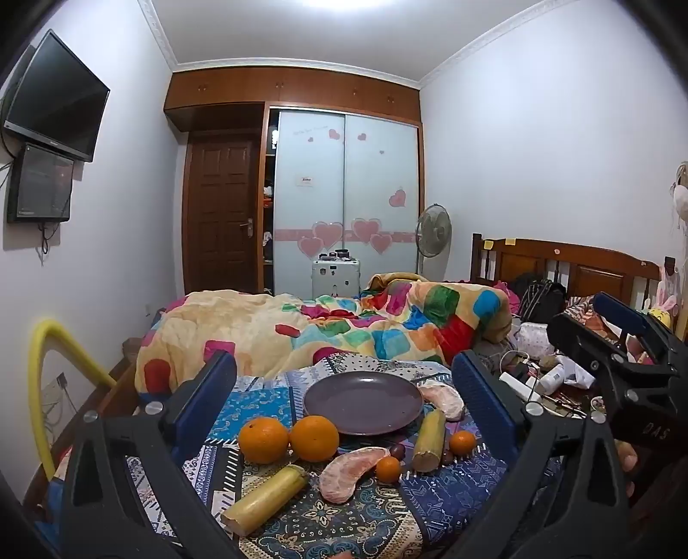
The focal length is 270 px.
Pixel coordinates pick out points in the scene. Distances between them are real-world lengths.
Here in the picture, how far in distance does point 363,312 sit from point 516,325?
761mm

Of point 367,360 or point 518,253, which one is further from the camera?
point 518,253

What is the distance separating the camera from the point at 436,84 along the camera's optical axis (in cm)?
197.9

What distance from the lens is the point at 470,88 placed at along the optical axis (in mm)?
1575

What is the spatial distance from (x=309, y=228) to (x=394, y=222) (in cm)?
80.1

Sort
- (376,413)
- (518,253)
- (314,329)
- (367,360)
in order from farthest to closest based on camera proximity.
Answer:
(518,253), (314,329), (367,360), (376,413)

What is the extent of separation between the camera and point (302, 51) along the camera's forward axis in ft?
5.707

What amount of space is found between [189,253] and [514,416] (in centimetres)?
300.9

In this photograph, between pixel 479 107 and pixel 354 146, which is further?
pixel 354 146

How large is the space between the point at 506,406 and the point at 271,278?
91.42 inches

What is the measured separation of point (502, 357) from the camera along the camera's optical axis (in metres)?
0.806

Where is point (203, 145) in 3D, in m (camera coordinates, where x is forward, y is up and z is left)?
(2.361, 1.459, 1.573)

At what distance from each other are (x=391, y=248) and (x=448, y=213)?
635 millimetres

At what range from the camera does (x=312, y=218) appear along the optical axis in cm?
224.9

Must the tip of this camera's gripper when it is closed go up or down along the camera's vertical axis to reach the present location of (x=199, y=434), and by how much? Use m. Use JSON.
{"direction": "down", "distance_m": 0.023}

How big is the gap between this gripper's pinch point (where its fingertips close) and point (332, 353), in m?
0.545

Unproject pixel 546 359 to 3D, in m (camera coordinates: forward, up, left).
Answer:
(0.764, -0.314, -0.774)

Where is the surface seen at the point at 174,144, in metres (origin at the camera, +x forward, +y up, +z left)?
(2.126, 1.420, 1.824)

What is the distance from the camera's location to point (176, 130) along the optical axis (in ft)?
6.917

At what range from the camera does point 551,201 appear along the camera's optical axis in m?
1.120

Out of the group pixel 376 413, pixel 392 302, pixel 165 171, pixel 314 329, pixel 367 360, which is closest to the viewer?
pixel 376 413

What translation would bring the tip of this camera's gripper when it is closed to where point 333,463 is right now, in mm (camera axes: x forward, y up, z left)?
(122, -181, 13)

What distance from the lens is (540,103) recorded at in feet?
3.329

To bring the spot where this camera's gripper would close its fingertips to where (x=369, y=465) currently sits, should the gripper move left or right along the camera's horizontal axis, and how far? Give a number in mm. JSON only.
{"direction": "right", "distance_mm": 28}

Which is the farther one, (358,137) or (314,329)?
(358,137)

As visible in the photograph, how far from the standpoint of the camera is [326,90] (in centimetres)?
204.3

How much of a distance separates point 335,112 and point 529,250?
1.988 m
